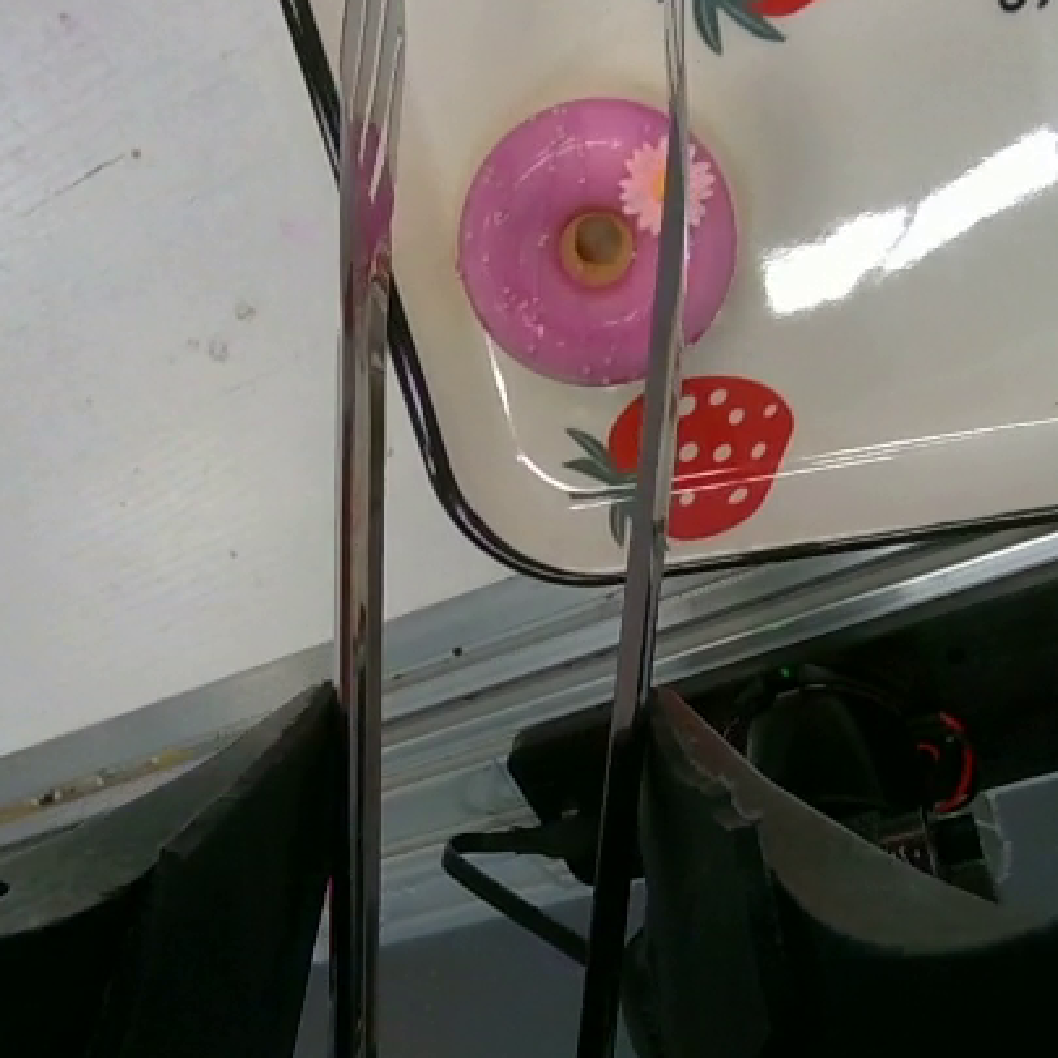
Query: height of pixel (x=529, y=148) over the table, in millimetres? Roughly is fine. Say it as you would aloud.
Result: Thirty-three millimetres.
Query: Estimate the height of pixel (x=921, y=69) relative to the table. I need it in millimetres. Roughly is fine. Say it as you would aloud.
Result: Zero millimetres.
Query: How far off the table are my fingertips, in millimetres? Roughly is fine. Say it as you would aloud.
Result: One hundred sixty-one millimetres.
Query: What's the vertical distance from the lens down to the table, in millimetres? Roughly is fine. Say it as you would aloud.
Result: Two hundred seventy-nine millimetres.
